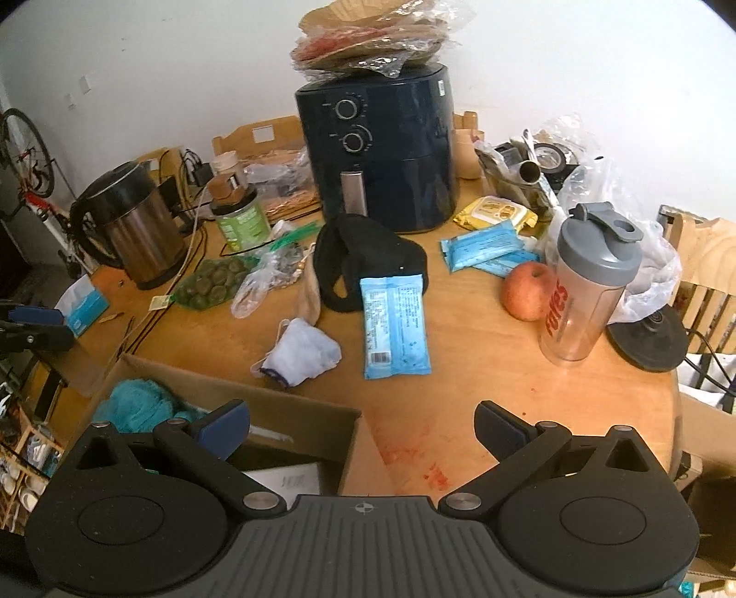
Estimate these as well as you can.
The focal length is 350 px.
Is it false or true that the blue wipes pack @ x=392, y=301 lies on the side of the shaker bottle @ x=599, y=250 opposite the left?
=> False.
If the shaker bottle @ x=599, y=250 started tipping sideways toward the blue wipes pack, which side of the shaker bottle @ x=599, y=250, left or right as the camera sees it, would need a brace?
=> Left.
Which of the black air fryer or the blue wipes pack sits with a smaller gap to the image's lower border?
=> The blue wipes pack.
